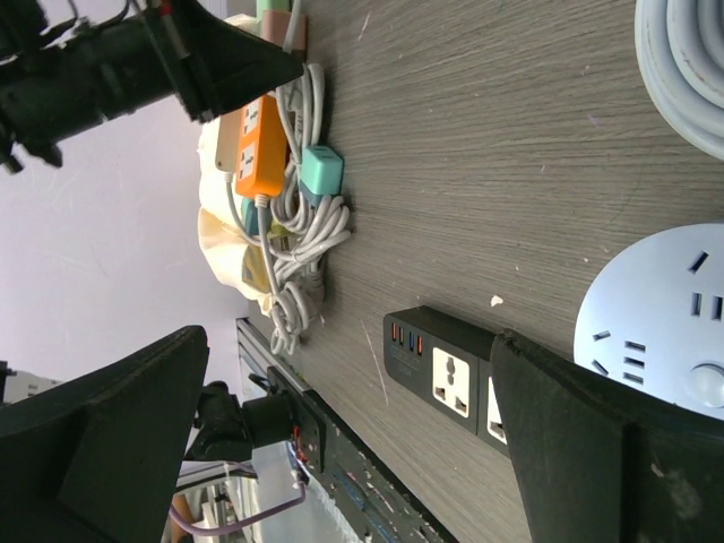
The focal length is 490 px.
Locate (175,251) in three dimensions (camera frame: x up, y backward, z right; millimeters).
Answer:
(34, -846, -324)

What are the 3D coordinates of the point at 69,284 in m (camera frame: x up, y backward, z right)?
(-0.021, -0.777, -0.472)

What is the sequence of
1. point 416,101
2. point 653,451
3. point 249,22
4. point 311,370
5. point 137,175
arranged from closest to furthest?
1. point 653,451
2. point 416,101
3. point 249,22
4. point 311,370
5. point 137,175

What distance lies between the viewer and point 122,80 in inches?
13.05

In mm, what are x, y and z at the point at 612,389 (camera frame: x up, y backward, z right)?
(-23, -94, 48)

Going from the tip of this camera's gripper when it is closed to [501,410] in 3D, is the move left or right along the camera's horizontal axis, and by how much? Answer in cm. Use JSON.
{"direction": "right", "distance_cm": 4.5}

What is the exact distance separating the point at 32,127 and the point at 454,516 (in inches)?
15.78

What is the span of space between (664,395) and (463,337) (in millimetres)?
126

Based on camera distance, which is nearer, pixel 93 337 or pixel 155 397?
pixel 155 397

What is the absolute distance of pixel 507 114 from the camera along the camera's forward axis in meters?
0.264

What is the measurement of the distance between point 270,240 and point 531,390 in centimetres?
44.9

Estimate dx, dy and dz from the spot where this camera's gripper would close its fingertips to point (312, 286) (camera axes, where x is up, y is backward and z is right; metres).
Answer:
(0.004, -0.364, -0.046)

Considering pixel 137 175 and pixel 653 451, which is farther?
pixel 137 175

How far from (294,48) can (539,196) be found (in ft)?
1.044

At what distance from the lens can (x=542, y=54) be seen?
23.9 cm

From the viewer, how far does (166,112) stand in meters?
0.798

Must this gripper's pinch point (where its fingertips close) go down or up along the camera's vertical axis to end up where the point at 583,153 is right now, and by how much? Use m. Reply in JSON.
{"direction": "up", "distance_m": 0.074}

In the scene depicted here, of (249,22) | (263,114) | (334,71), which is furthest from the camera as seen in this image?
(249,22)

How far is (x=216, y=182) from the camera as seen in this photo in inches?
24.40

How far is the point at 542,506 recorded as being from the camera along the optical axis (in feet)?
0.356

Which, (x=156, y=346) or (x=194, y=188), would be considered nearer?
(x=156, y=346)

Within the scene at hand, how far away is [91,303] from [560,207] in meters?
0.785

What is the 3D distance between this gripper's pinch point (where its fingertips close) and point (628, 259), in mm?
111

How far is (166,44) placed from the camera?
32.5cm

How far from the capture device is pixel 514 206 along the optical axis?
0.268m

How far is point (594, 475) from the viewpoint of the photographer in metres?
0.085

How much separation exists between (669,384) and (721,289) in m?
0.039
